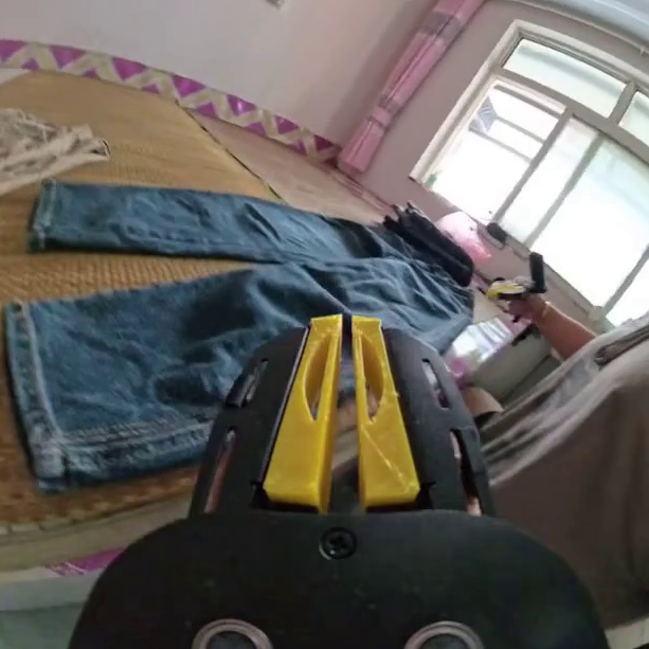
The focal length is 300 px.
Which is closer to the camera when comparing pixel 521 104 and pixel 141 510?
pixel 141 510

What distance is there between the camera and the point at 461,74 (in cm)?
189.8

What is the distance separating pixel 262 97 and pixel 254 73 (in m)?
0.222

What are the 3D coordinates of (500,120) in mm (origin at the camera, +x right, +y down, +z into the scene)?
(1474, -1744, 1902)

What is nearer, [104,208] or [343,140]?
[104,208]

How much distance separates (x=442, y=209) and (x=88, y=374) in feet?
8.449

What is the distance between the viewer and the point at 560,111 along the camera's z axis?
1.537 metres

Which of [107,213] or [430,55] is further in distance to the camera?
[430,55]

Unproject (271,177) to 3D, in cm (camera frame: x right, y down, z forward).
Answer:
(-21.4, -57.0, 107.5)

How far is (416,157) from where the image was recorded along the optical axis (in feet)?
7.614

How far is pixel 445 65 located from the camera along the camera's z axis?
195.5 centimetres

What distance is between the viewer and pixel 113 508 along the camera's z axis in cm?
15.0

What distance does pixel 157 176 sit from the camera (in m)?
0.559

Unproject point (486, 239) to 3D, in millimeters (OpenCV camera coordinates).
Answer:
(1236, -648, 2023)

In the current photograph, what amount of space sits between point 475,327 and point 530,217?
1.626 meters

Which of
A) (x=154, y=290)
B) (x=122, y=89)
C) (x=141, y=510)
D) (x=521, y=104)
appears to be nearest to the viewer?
(x=141, y=510)

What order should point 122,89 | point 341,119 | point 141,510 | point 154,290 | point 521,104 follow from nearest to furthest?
point 141,510 → point 154,290 → point 122,89 → point 521,104 → point 341,119

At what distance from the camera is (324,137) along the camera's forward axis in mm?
2566

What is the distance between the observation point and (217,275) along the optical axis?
0.382m

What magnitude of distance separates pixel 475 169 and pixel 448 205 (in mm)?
423

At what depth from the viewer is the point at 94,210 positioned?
0.344 m

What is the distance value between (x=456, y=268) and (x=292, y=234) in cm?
91.9

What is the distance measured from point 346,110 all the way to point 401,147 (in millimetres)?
677
